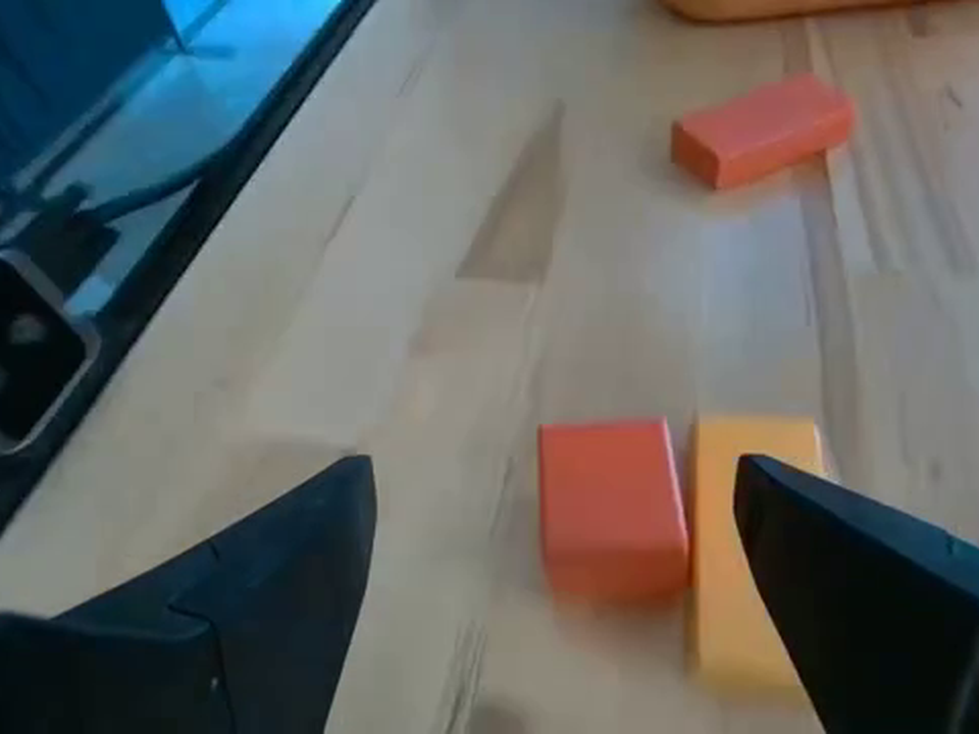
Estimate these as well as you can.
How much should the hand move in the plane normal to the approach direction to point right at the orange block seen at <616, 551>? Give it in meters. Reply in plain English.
The sideways and vertical offset from the gripper's axis to the orange block seen at <616, 551> is 0.013 meters to the right and 0.025 meters down.
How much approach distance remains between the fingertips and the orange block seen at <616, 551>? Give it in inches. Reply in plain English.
The fingertips would draw even with the orange block seen at <616, 551> after a forward move of 0.6 inches.
